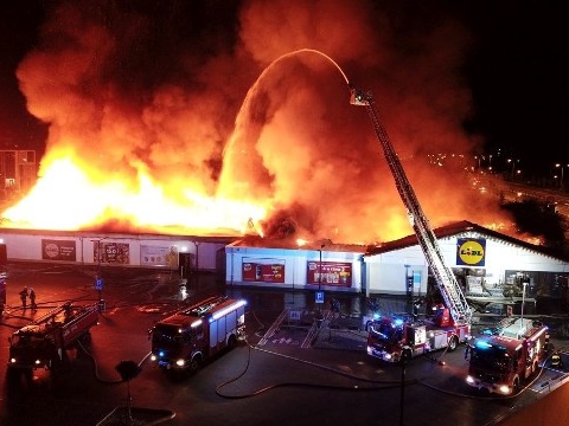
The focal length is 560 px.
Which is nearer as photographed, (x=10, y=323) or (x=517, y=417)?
(x=517, y=417)

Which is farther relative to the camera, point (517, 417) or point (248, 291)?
point (248, 291)

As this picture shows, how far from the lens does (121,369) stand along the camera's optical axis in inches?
582

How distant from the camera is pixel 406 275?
1154 inches

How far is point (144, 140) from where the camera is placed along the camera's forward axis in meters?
44.1

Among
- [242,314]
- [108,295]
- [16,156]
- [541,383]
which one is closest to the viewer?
[541,383]

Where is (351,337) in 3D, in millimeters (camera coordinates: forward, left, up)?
(22856, -2746, -5129)

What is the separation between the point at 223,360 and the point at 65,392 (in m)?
5.47

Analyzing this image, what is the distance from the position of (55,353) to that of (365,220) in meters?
25.7

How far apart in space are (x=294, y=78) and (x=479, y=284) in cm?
2401

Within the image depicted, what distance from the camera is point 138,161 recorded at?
44169mm

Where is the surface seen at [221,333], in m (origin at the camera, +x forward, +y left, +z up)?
(20.62, 2.35, -4.46)

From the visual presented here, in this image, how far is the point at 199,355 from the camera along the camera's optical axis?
1928 centimetres

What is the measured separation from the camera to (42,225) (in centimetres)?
3877

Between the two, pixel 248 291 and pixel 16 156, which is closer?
pixel 248 291

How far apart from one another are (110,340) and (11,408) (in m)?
5.85

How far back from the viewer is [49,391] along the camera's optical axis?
17.6m

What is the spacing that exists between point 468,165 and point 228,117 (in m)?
34.6

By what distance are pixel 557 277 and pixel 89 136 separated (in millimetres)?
34925

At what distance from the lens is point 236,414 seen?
16088 millimetres

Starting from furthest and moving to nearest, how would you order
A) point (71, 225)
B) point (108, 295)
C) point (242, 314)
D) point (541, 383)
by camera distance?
point (71, 225), point (108, 295), point (242, 314), point (541, 383)

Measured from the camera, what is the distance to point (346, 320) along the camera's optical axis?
2537cm

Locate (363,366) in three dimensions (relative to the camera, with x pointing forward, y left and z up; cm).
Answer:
(1984, -281, -546)
